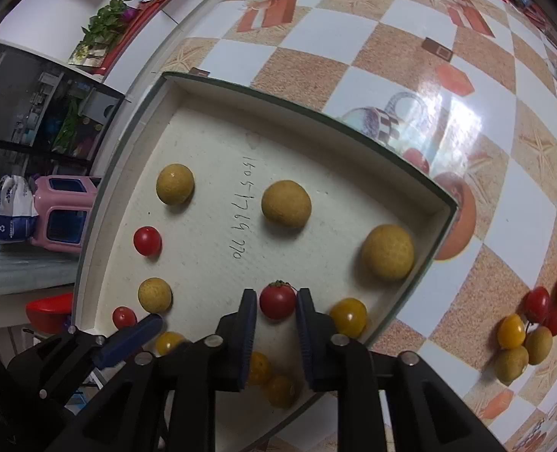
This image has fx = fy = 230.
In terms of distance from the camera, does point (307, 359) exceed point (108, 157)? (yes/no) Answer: No
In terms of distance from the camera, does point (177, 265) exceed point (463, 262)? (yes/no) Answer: Yes
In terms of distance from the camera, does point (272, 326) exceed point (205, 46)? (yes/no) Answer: No
